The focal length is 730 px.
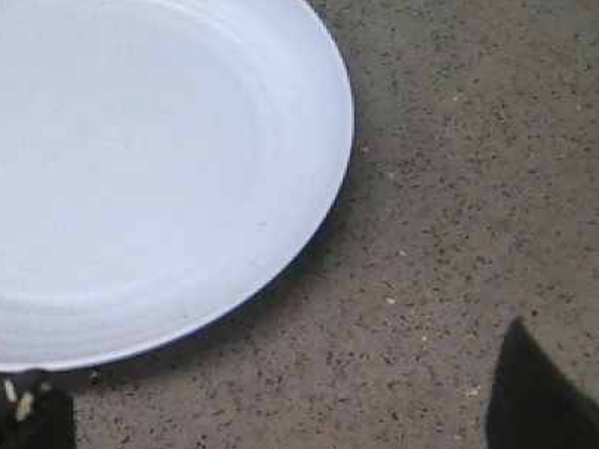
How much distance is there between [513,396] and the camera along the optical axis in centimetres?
10.6

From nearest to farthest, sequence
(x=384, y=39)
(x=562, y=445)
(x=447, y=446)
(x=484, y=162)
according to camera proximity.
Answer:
1. (x=562, y=445)
2. (x=447, y=446)
3. (x=484, y=162)
4. (x=384, y=39)

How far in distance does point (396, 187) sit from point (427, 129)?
3.6 cm

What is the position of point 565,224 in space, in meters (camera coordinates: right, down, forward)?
(0.109, 0.000, 0.307)

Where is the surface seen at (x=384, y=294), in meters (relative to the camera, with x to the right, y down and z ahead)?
(0.033, 0.027, 0.283)

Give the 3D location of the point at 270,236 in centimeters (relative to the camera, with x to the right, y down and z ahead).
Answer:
(-1.1, 0.5, 28.2)

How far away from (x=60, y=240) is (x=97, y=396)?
0.065 m

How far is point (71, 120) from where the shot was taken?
12.33 inches

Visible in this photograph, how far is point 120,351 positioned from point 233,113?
0.432 feet

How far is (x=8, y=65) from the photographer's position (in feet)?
1.072

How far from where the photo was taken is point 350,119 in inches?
11.30

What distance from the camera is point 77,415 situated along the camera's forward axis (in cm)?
24.9

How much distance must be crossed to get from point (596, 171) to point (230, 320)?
172 mm

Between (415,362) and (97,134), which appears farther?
(97,134)

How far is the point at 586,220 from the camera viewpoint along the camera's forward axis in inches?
12.18

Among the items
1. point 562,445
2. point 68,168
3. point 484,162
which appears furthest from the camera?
point 484,162

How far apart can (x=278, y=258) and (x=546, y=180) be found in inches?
5.11

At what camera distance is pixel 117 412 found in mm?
250

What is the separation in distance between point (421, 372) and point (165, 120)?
0.496 ft

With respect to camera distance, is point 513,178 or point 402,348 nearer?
point 402,348

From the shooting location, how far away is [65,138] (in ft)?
1.011

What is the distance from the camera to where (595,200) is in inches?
12.40

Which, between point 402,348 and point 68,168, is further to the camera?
point 68,168
